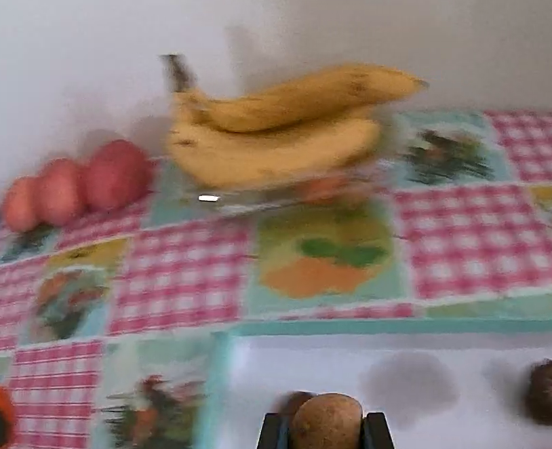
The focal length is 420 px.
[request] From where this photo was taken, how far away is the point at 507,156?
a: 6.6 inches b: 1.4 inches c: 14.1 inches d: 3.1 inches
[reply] c
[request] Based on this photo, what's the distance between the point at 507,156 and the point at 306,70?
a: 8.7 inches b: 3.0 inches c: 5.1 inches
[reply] a
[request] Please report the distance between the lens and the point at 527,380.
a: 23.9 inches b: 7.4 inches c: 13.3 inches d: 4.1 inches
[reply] b
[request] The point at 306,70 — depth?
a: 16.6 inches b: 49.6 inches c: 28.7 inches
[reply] a
